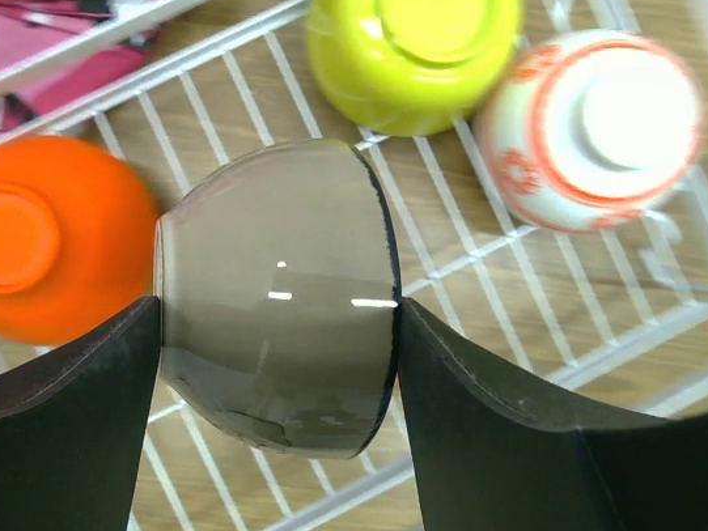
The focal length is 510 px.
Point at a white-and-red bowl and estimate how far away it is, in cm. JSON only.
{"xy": [600, 130], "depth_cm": 23.2}
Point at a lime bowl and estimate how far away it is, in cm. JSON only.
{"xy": [414, 22], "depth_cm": 23.5}
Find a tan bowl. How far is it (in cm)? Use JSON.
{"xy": [271, 251], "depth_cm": 13.6}
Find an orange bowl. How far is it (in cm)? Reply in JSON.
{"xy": [41, 239], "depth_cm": 22.4}
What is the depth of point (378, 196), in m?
0.145
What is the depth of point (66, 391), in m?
0.085
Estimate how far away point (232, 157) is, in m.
0.329
